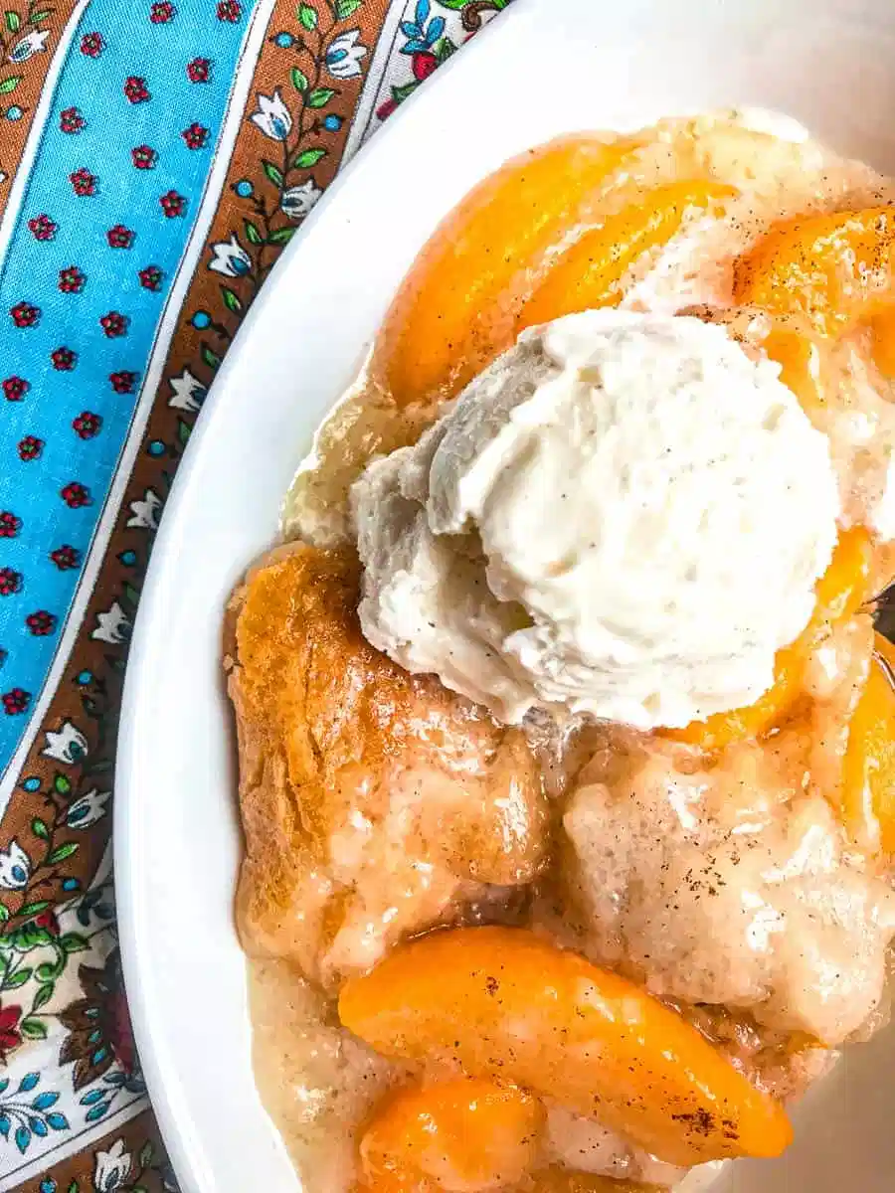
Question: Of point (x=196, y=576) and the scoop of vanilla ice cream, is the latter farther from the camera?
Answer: no

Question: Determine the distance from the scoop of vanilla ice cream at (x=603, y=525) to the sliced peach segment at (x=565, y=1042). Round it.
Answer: 0.07 m

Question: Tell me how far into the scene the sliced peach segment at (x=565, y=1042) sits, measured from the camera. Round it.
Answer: 0.23 m

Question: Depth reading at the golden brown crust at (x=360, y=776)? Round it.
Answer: 0.24 m

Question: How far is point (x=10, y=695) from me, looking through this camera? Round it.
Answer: 0.26 m

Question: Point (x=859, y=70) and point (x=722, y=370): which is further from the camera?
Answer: point (x=859, y=70)

